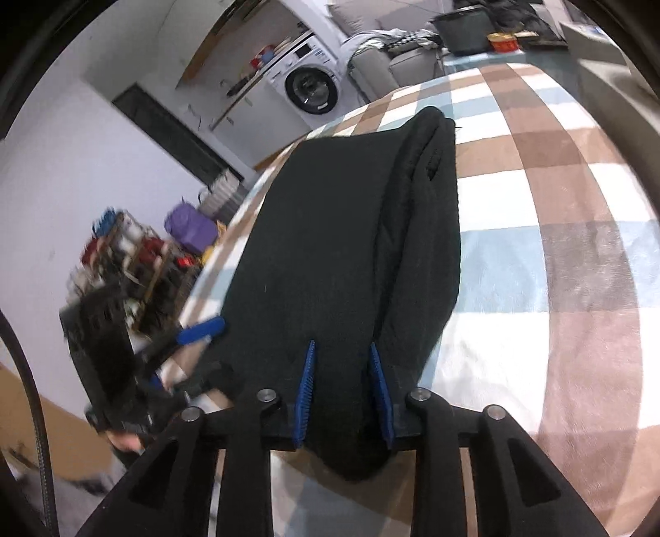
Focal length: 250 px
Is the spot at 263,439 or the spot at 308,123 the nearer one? the spot at 263,439
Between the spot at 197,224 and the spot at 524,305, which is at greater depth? the spot at 197,224
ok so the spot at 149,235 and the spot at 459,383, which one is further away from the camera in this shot the spot at 149,235
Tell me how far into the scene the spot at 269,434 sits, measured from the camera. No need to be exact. 64 millimeters
